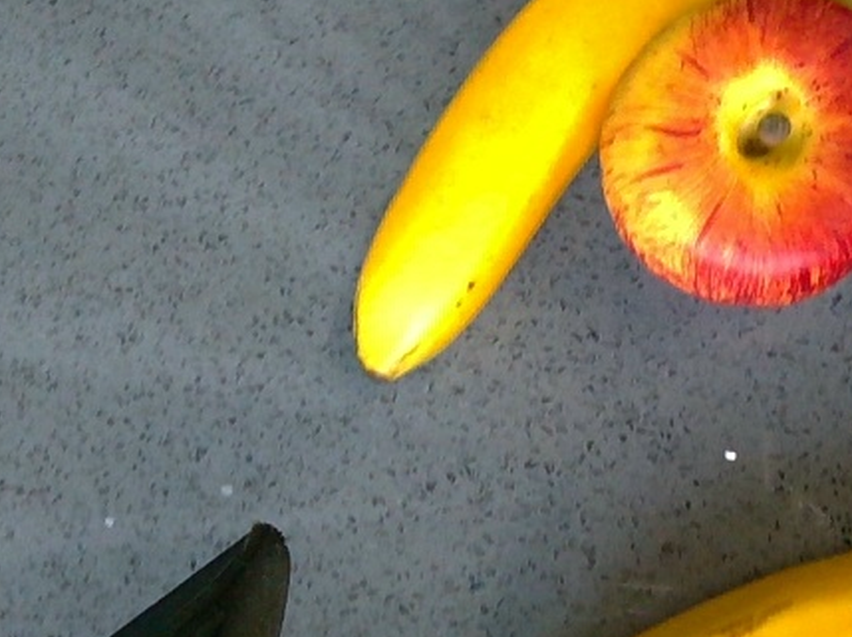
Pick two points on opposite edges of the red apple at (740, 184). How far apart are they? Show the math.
Real size ≈ 6.7 cm
Endpoints: (688, 291), (833, 0)
Size in pixels = √((833 − 688)² + (291 − 0)²) = 325 px
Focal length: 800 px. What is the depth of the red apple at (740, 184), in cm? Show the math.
Depth = focal length × real size / size in pixels = 800 × 6.7 / 325 = 16.5 cm
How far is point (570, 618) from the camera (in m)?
0.219
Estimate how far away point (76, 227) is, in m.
0.282
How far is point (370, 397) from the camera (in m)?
0.244
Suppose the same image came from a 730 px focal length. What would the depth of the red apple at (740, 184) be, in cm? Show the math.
Depth = focal length × real size / size in pixels = 730 × 6.7 / 325 = 15.0 cm
